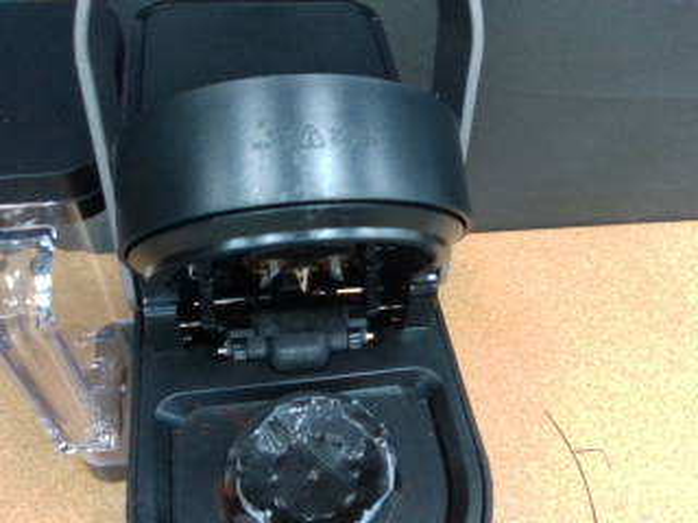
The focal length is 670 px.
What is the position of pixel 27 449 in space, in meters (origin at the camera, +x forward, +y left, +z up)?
(0.494, 0.244, -0.139)

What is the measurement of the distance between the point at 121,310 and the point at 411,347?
15.9 cm

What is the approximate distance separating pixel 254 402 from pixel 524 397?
36.2 cm

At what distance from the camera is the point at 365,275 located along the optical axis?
26.5 centimetres

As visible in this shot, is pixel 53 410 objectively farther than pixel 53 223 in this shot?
Yes

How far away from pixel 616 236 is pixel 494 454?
28.3 cm

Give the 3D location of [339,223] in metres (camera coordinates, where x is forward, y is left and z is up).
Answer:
(0.163, 0.005, 0.009)

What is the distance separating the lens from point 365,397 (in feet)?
0.826

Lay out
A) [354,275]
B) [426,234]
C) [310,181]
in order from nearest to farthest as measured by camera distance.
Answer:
[310,181], [426,234], [354,275]

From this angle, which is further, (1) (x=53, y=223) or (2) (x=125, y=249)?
(1) (x=53, y=223)

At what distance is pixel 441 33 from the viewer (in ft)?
0.749

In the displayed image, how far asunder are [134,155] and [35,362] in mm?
145

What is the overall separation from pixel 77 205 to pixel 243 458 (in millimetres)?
122

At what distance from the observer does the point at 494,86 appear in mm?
506

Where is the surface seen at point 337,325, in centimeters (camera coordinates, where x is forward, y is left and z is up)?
(24.8, 0.9, -2.4)

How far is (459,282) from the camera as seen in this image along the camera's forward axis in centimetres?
62.6

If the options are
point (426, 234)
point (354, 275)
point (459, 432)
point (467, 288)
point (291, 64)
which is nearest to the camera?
point (426, 234)

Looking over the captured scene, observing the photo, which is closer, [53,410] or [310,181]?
[310,181]

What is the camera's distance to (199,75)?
0.963 feet

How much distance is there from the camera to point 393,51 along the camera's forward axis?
0.499 meters

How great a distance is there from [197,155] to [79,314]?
155mm

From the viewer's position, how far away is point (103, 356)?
31.9cm

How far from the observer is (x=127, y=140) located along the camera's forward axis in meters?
0.181
